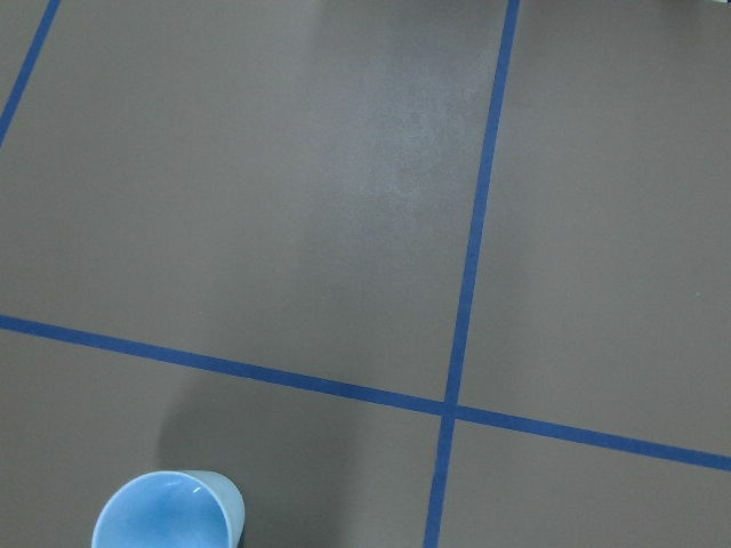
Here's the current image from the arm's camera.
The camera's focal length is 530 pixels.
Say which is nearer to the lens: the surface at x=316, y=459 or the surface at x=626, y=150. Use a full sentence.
Comparing how far the surface at x=316, y=459 and the surface at x=626, y=150 are from the camera, the nearer is the surface at x=316, y=459.

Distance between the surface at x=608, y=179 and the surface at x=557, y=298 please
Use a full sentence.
The segment joining the surface at x=608, y=179 and the surface at x=557, y=298 has a length of 4.4 in.

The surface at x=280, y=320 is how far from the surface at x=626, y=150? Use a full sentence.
A string stretched from the surface at x=626, y=150 to the surface at x=280, y=320 would measure 12.5 in.

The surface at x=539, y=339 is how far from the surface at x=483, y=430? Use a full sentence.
The real-world distance between the surface at x=483, y=430 and the surface at x=539, y=339 is approximately 3.2 in.

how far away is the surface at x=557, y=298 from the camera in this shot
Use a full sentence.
The distance between the lens and the surface at x=557, y=298 is 16.1 in.

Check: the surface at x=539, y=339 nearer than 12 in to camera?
Nope.

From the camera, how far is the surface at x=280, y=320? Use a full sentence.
Measured from the camera, the surface at x=280, y=320 is 15.8 in away.

